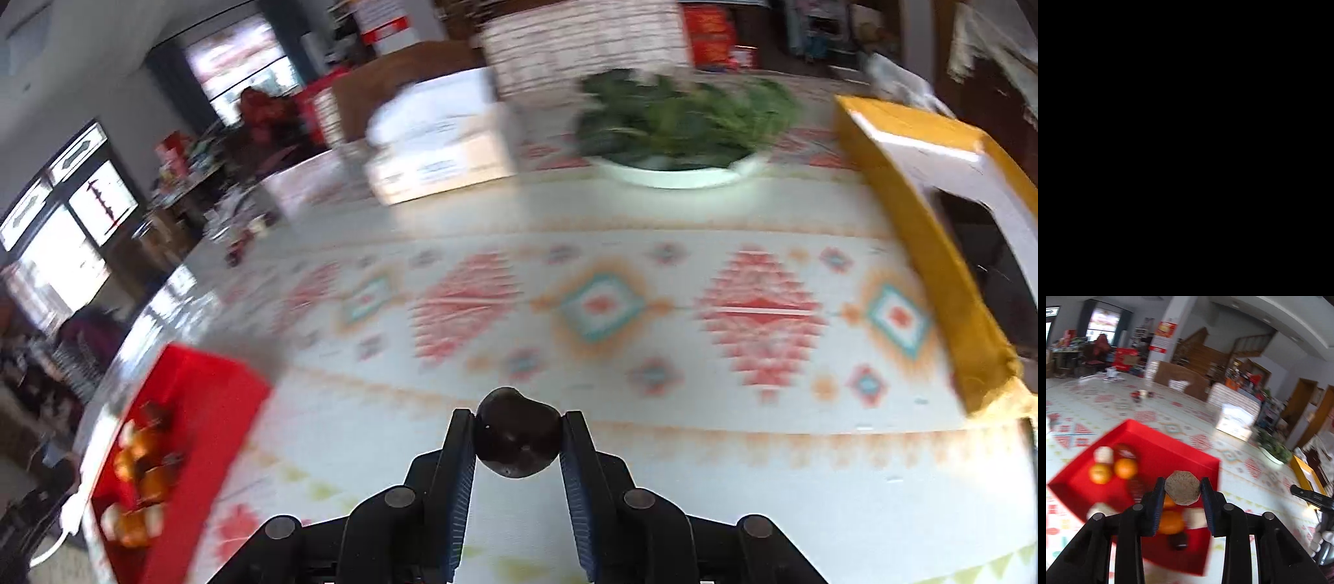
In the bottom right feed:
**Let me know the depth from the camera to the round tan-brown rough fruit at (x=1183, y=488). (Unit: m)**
Maybe 0.11 m.

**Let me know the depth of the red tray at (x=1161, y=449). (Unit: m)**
Maybe 0.30 m.

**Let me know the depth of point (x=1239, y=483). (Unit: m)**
Maybe 0.31 m.

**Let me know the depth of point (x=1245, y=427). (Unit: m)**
Maybe 0.50 m.

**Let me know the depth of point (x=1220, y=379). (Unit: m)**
Maybe 2.71 m.

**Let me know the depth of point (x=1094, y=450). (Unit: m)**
Maybe 0.20 m.

